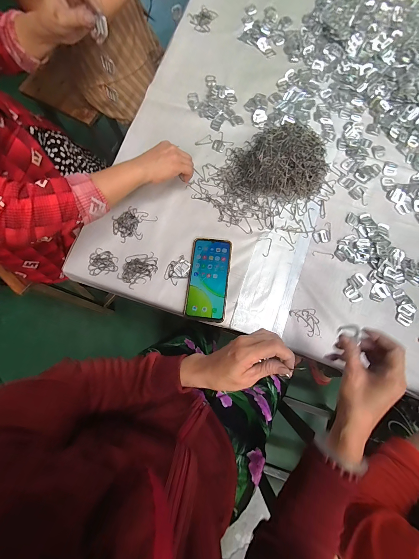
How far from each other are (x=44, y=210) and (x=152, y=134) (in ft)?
1.15

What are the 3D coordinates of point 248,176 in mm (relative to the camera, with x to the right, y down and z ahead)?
(83, -218, 517)

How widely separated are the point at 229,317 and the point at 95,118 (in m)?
0.82

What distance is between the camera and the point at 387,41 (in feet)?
1.97

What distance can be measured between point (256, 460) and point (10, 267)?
0.71 metres

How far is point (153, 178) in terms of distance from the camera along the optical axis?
457 millimetres

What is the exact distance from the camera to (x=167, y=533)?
6.47 inches

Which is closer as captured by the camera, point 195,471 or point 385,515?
point 195,471

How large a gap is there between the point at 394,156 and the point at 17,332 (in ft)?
5.98

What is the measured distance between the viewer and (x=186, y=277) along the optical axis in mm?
496

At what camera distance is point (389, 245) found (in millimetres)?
497

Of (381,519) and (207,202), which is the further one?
(207,202)

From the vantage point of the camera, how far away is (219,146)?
567mm

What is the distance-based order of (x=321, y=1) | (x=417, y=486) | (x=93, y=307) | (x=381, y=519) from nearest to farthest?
(x=381, y=519), (x=417, y=486), (x=321, y=1), (x=93, y=307)

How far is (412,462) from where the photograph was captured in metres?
0.38

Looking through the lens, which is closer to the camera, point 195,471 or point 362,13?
point 195,471

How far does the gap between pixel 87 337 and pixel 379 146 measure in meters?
1.42

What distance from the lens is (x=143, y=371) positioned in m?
0.34

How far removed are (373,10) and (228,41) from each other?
14.53 inches

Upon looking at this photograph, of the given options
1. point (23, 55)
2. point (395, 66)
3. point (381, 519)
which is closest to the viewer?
point (381, 519)

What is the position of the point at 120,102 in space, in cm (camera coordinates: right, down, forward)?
(-28.6, -56.4, 78.0)

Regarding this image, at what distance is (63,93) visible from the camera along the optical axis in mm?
818

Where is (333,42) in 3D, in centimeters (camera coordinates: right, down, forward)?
(31.2, -59.7, 61.5)
